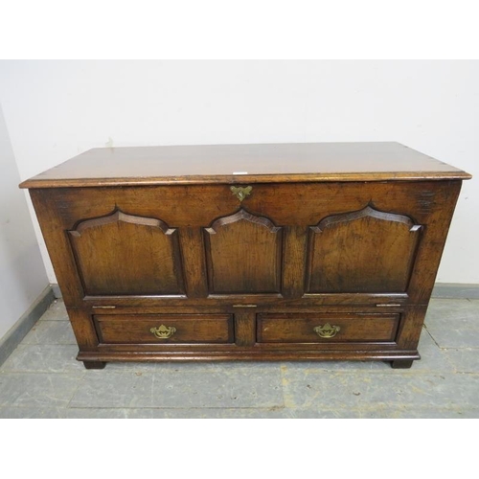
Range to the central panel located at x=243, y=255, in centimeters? about 131.1 cm
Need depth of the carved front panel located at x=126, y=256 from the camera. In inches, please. about 52.0 in
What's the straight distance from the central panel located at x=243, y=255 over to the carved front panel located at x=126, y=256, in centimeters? about 35.5 cm
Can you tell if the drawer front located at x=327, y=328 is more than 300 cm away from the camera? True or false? false
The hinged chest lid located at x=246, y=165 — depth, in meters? about 1.302 m
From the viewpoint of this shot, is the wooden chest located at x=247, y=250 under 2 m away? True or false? true
